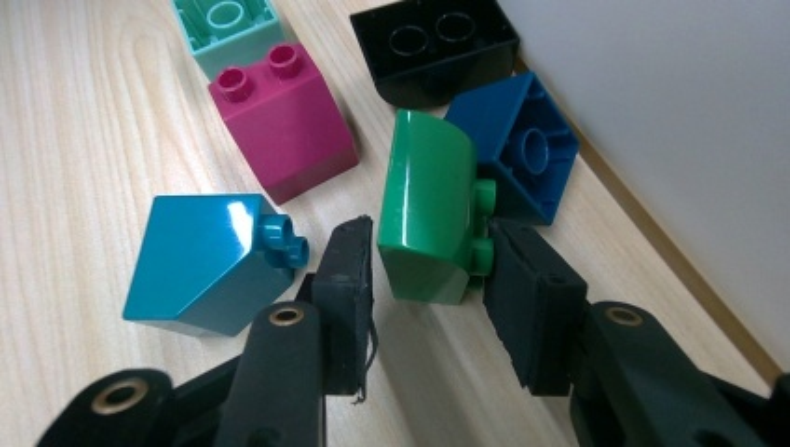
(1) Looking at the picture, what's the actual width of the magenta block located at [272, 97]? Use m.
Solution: 0.031 meters
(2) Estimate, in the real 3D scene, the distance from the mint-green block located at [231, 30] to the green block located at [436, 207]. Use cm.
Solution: 11.2 centimeters
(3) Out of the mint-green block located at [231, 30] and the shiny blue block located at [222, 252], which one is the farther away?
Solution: the mint-green block
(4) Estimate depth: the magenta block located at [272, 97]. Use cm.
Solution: 11.7 centimeters
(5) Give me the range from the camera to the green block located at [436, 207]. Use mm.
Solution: 79 millimeters
